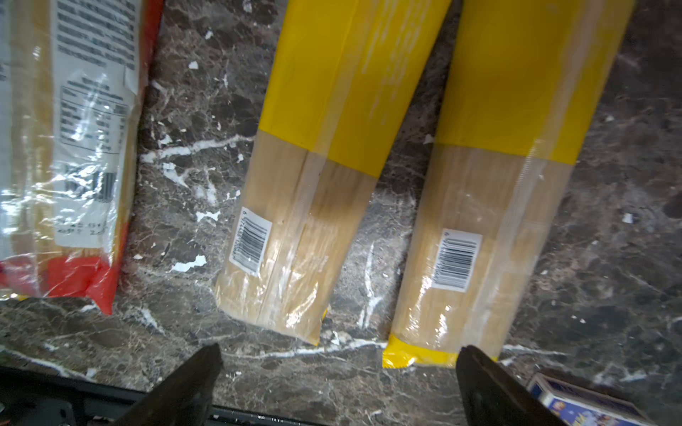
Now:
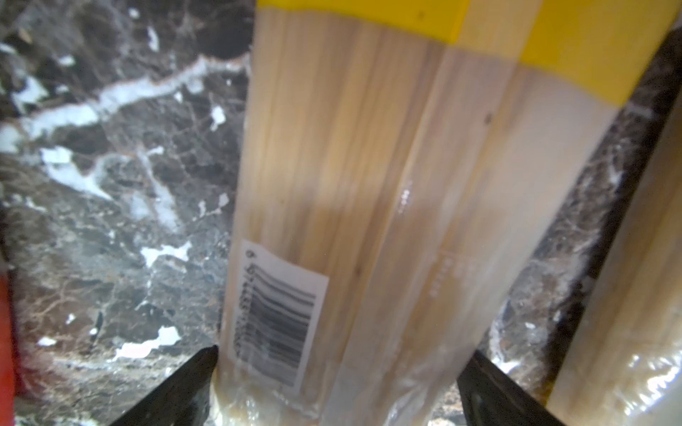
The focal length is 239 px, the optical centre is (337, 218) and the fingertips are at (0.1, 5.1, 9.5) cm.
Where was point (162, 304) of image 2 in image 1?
[200, 242]
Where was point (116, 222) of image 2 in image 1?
[187, 198]
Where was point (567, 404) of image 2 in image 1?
[397, 318]
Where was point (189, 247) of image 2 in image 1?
[219, 214]
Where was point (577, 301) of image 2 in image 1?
[404, 261]
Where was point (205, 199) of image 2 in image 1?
[230, 192]
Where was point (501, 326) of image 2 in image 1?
[370, 274]
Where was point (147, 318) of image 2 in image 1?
[192, 249]
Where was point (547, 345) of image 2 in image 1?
[395, 288]
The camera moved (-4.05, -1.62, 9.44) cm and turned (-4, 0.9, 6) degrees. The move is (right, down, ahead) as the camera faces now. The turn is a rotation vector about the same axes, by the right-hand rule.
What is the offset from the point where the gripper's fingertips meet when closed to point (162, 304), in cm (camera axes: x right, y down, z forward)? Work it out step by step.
Same point in image 1: (200, 242)
Lens distortion: small
With the camera's turn undone = (200, 242) rotated by (4, -0.9, -6) degrees = (198, 240)
Disparity in y = 240 - 304 = -64 px
Pixels from centre = 240 - 218 = 22 px
Depth = (focal length × move down - pixels from centre × move ahead) / disparity = (239 × (-1.62) - 22 × 9.44) / (-64) = (-387.18 - 207.68) / (-64) = -594.86 / (-64) = 9.3 cm
Right of the camera ≈ -6.8 cm
Down from the camera ≈ 3.1 cm
Offset = (right, down, depth) - fingertips = (-6.8, 3.1, 9.3) - (0.1, 5.1, 9.5) = (-6.9, -2.0, -0.2) cm
Between the fingers? no
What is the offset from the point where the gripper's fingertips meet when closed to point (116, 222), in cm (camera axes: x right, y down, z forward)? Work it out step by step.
Same point in image 1: (187, 198)
Lens distortion: small
With the camera's turn undone = (187, 198) rotated by (4, -0.9, -6) degrees = (179, 197)
Disparity in x = 179 - 116 = 63 px
Pixels from centre = 179 - 337 = -158 px
Depth = (focal length × move right - pixels from centre × move ahead) / disparity = (239 × (-4.05) - (-158) × 9.44) / 63 = (-967.95 - (-1491.52)) / 63 = 523.57 / 63 = 8.3 cm
Right of the camera = (x - centre x) × depth / focal length = (116 - 337) × 8.3 / 239 = -7.7 cm
Down from the camera = (y - centre y) × depth / focal length = (222 - 218) × 8.3 / 239 = 0.1 cm
Offset = (right, down, depth) - fingertips = (-7.7, 0.1, 8.3) - (0.1, 5.1, 9.5) = (-7.8, -5.0, -1.2) cm
Between the fingers? no
